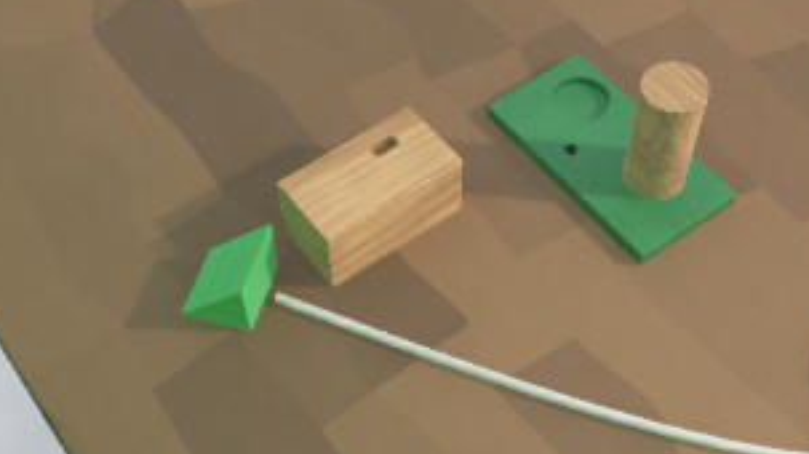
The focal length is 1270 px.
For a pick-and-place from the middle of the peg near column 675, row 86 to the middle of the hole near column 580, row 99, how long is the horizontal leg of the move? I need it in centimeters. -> 6
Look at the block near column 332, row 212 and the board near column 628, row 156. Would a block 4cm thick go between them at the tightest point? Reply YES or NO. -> YES.
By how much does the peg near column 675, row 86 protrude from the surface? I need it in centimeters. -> 7
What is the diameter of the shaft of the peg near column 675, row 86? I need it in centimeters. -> 3
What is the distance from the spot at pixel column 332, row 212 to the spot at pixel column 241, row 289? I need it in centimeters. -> 6
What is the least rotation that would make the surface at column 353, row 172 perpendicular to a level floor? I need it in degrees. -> 90
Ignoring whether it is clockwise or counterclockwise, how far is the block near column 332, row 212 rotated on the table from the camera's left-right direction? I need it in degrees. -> 37
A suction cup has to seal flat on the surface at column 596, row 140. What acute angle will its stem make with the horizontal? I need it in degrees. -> 90
